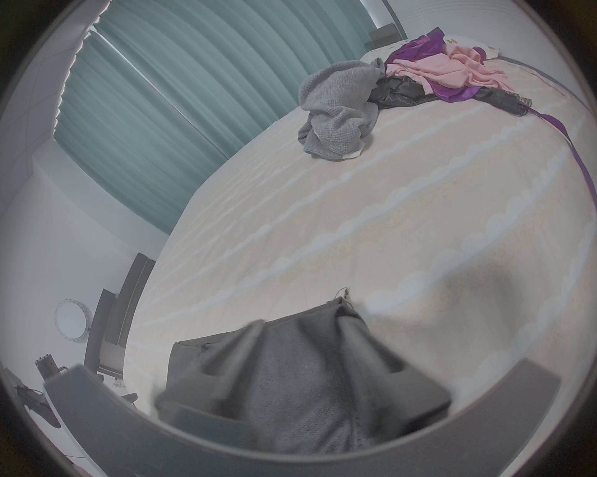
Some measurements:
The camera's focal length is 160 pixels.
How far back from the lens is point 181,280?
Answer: Roughly 33.8 cm
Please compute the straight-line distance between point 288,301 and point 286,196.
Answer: Roughly 16.3 cm
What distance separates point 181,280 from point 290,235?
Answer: Roughly 33.2 cm
